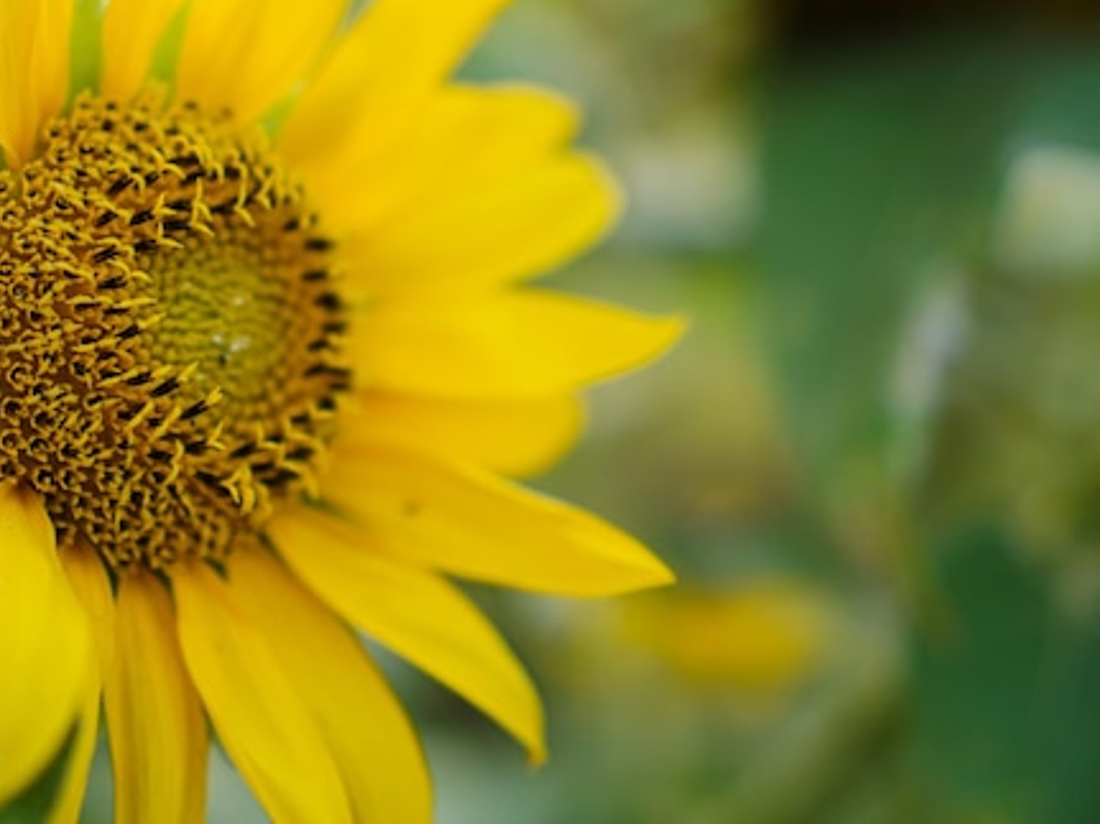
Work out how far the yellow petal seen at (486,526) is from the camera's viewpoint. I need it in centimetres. 42.9 cm.
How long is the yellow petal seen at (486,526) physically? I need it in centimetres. 5.1 cm.
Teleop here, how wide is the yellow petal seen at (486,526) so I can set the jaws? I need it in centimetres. 1.5 cm.
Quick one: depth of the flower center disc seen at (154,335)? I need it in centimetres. 40.8 cm.
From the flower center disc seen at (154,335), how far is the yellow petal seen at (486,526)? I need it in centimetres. 5.8 cm.
